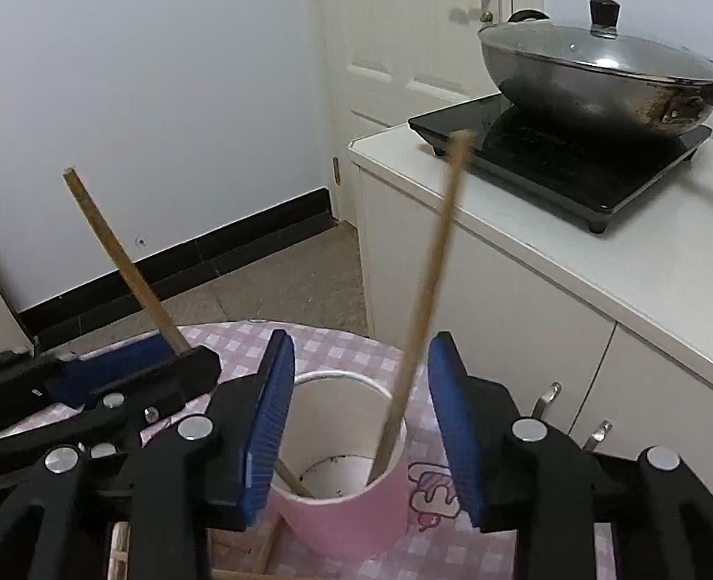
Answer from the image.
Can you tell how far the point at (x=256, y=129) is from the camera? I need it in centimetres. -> Maybe 157.6 centimetres.
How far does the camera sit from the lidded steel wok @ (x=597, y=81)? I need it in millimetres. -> Roughly 355 millimetres.
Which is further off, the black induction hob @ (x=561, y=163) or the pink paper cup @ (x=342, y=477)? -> The black induction hob lies farther out.
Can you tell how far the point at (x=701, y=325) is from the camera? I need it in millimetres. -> I'd say 282 millimetres.
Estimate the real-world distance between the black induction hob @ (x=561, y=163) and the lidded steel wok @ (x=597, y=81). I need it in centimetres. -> It's about 9.3 centimetres.
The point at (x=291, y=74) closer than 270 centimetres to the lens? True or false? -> True
